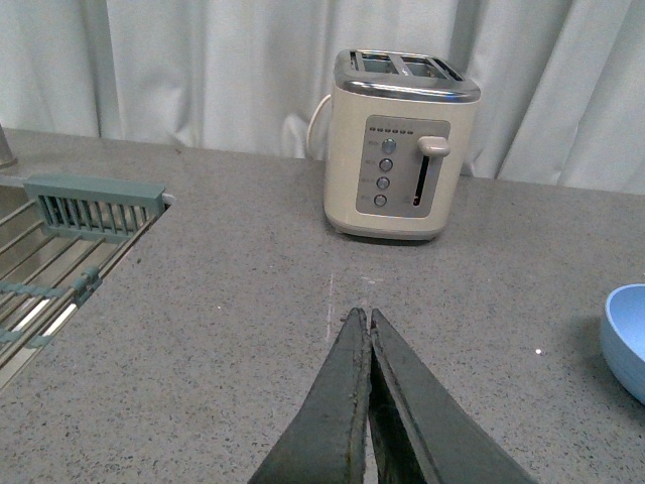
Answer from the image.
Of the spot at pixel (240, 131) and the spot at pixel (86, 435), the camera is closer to the spot at pixel (86, 435).
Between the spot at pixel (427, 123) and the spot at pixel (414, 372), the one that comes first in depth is the spot at pixel (414, 372).
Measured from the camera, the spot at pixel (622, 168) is 66 cm away.
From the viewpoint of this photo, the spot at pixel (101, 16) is 63 cm away.
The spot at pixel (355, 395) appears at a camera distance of 7 cm.
